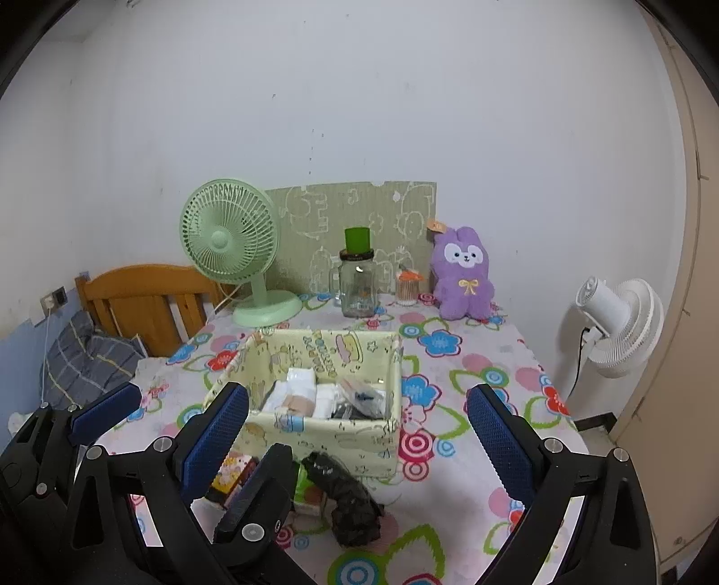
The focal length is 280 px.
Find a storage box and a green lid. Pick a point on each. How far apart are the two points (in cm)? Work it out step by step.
Storage box: pixel (365, 445), depth: about 22.9 cm
Green lid: pixel (355, 236), depth: about 53.8 cm
Offset in the image plane: about 26.6 cm
Depth offset = 53.8 - 22.9 = 30.9 cm
Total distance = sqrt(offset in the image plane^2 + depth offset^2) = sqrt(26.6^2 + 30.9^2) = 40.8 cm
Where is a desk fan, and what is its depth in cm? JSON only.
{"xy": [228, 222], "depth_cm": 44.4}
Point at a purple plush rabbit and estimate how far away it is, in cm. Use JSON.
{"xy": [460, 261], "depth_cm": 56.0}
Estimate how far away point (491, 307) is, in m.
0.608
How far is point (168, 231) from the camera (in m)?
0.693
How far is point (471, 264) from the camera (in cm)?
55.4
